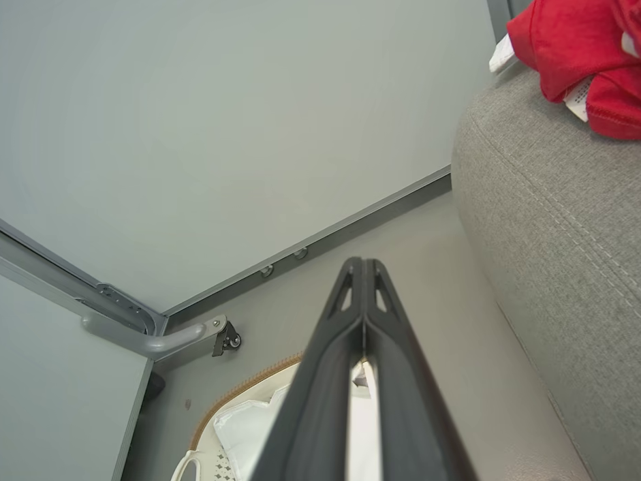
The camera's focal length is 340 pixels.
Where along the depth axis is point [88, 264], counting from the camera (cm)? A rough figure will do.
Its depth is about 77 centimetres.

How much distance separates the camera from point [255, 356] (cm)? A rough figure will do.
Point [255, 356] sits about 73 centimetres away.

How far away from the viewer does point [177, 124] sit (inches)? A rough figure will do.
It's 23 inches away.

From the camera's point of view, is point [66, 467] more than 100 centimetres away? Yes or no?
No

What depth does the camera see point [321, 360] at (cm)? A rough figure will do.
I'd estimate 7 centimetres.

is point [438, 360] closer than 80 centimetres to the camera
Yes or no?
Yes

